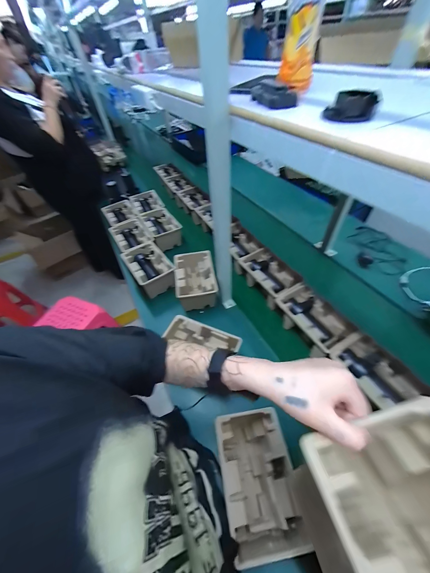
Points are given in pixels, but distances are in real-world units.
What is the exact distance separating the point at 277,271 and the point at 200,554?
74.0cm

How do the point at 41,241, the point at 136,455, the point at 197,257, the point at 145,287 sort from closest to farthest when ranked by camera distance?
1. the point at 136,455
2. the point at 145,287
3. the point at 197,257
4. the point at 41,241

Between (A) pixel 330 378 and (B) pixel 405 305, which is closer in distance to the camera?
(A) pixel 330 378

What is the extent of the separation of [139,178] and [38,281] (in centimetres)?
138.4

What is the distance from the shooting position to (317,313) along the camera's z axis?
0.710 meters

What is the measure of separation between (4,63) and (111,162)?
75.9 centimetres

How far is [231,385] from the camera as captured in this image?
28.7cm

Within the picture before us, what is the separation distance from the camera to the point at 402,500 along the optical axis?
0.773 feet

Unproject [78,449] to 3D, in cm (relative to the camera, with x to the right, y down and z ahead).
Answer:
(-11.2, 13.3, 17.7)

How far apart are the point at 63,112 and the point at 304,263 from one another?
5.318 ft

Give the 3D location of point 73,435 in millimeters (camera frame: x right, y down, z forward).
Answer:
(-117, 124, 180)

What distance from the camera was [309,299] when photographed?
28.37 inches

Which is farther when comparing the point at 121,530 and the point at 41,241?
the point at 41,241

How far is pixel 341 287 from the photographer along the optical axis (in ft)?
3.742

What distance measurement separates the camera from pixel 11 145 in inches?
44.93

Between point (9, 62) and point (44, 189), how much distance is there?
573 mm

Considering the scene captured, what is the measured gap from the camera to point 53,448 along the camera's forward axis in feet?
0.538

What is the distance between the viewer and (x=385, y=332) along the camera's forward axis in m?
0.967

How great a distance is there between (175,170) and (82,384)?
156.2cm

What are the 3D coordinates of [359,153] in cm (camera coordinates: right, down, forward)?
(16.6, -15.3, 24.8)

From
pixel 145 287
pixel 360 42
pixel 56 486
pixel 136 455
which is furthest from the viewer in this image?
pixel 360 42

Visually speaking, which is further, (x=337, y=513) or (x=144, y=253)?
(x=144, y=253)

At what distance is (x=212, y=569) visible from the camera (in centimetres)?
25.3
